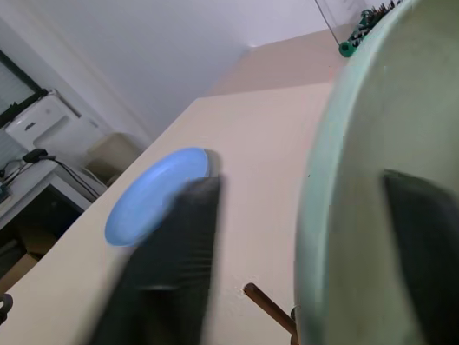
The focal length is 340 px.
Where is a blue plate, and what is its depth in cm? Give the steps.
Position in the image: (143, 204)
Opposite edges: (107, 241), (201, 149)
Size in the image = sqrt((201 - 107)^2 + (241 - 149)^2) = 132 px
Actual size: about 19.9 cm
Distance from the camera = focal length * actual size / size in the image = 340 * 19.9 / 132 = 51.3 cm
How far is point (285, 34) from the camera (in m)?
0.78
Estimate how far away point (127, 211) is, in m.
0.56
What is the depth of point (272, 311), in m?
0.15
